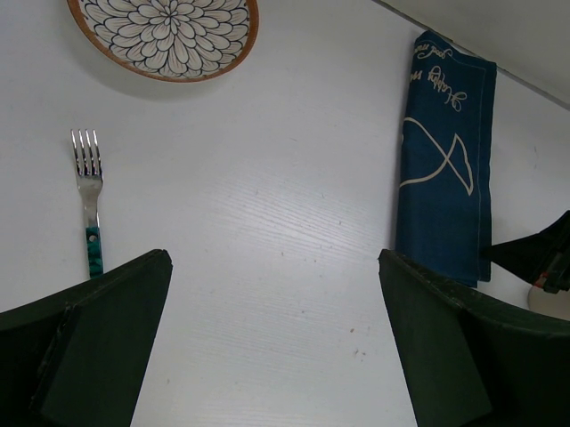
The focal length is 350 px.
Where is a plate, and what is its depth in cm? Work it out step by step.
Position in the image: (171, 40)
Opposite edges: (91, 41), (254, 41)
Size in pixels = 254 - 91 = 163 px
True size ~ 17.6 cm
Distance = focal length * true size / size in pixels = 350 * 17.6 / 163 = 37.8 cm
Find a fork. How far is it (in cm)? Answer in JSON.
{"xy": [87, 164], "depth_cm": 35.9}
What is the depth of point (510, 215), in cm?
55.9
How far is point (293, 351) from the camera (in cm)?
40.3
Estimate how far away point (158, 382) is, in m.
0.351
